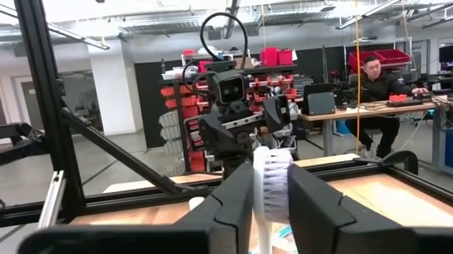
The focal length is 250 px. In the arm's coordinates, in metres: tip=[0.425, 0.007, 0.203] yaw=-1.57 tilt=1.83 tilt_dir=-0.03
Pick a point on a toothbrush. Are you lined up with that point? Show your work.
Toothbrush: at (271, 186)
Where the gripper would land if lowered straight down: (268, 171)
Offset right in the picture: about 0.000 m
Offset up in the picture: about -0.013 m
Picture right, in the arm's axes = (cos(yaw), sin(yaw)) = (cos(-1.57), sin(-1.57)) = (0.001, -1.000)
Picture up, in the arm's axes = (-sin(yaw), cos(yaw)) = (1.000, 0.001)
Move = offset right * picture right + offset up * picture up = 0.000 * (0.001, -1.000) + (-0.013) * (1.000, 0.001) = (-0.013, 0.000) m
Goal = tip + move = (0.425, 0.007) + (-0.013, 0.000) = (0.412, 0.007) m
Distance to move = sqrt((-0.013)^2 + 0.000^2) = 0.013 m
Lined up (within 0.02 m)? 0.013 < 0.02, so yes
